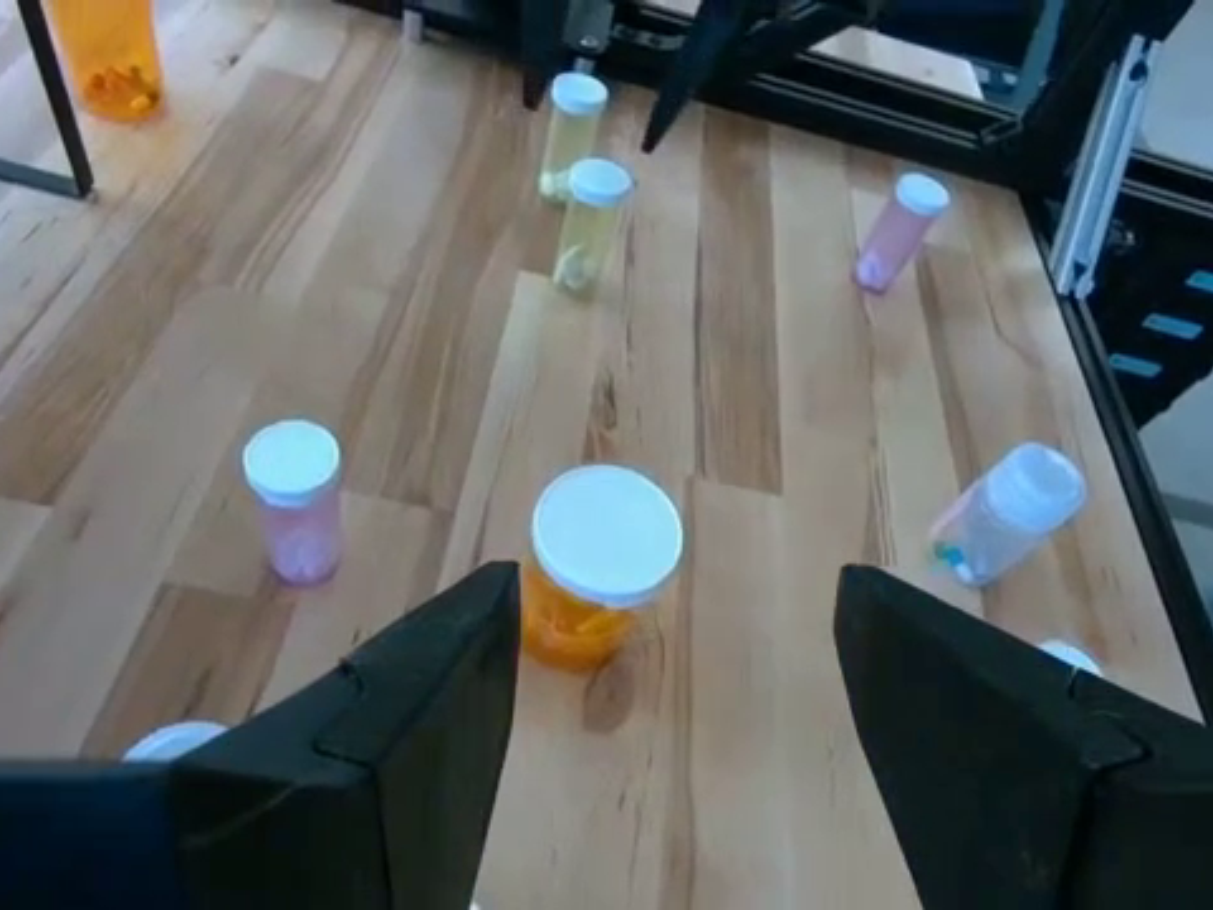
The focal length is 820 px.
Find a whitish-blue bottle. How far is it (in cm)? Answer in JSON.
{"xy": [1007, 514], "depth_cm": 30.8}
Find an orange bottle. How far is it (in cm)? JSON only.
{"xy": [602, 567], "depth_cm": 23.4}
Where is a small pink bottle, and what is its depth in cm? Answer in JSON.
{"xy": [291, 496], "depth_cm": 23.2}
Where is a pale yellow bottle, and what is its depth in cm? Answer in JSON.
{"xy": [592, 226], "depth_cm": 36.2}
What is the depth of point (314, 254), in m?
0.369
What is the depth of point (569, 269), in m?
0.390
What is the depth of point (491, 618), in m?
0.086
